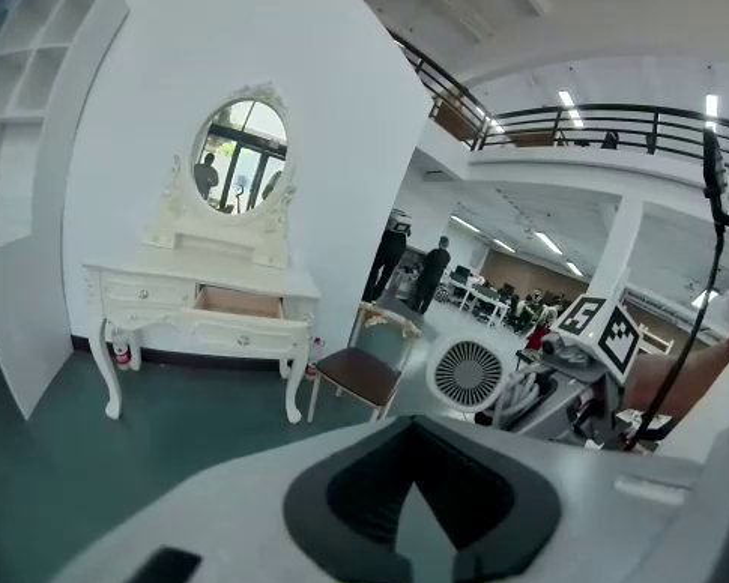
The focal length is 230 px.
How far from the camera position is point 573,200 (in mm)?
2263

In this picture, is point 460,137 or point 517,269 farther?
point 517,269

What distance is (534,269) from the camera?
15.152 ft

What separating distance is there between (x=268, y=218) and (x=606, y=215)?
3742mm

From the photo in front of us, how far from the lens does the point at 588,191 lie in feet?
5.808

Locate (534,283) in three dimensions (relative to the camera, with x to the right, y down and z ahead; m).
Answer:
(4.076, -0.273, 4.572)

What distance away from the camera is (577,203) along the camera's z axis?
227.6 cm

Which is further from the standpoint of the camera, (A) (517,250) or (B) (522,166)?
(A) (517,250)

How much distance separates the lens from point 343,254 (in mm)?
1452

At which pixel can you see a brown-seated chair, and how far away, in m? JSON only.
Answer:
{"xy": [353, 373], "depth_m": 1.128}

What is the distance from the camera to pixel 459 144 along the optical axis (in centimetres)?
302.7

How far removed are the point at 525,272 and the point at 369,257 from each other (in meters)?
5.025

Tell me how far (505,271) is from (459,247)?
56.19 inches

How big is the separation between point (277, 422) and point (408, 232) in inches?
111.76

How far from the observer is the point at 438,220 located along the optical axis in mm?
4349

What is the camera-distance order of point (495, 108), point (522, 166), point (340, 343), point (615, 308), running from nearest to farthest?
1. point (615, 308)
2. point (340, 343)
3. point (522, 166)
4. point (495, 108)

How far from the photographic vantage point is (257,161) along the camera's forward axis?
1.102 metres

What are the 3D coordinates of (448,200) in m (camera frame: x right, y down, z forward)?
(1.652, -1.883, 4.265)
